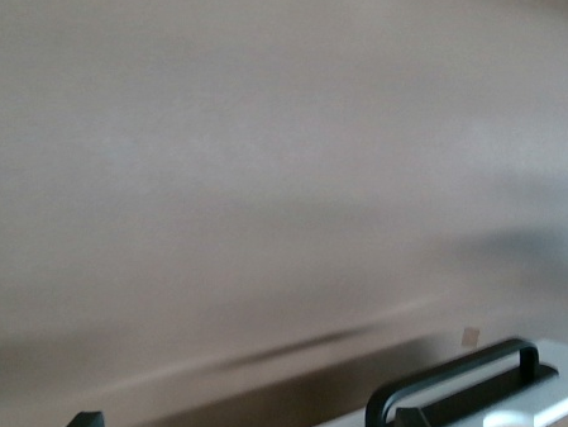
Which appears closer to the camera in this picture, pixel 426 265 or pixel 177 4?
pixel 177 4

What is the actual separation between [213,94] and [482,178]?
34.2 cm

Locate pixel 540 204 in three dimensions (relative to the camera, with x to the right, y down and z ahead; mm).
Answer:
(333, -11, 634)

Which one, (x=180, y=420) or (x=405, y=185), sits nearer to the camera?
(x=180, y=420)

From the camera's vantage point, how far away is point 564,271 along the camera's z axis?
675 mm

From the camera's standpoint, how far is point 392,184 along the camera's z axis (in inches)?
19.49

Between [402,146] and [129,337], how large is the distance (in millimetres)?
317

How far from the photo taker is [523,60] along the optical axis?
23.55 inches

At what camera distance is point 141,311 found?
1.196 feet

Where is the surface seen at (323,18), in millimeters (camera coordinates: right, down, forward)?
(35, -173, 441)

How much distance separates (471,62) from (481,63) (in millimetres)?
18

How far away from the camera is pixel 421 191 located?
1.699 ft

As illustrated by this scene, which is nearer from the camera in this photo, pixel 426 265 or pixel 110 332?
pixel 110 332

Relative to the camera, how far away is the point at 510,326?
0.615 m

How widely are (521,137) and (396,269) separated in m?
0.253

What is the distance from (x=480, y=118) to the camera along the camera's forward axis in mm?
561

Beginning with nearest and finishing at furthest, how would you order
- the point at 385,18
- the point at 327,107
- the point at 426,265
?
the point at 327,107
the point at 385,18
the point at 426,265

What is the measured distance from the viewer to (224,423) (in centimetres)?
40.5

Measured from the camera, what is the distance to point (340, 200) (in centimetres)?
46.0

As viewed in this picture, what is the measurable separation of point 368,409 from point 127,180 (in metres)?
0.228

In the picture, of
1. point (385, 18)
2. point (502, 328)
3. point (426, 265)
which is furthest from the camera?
point (502, 328)

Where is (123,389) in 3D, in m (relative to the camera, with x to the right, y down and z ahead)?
(-0.120, 0.131, 0.359)

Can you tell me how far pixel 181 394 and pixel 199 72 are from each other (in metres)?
0.253
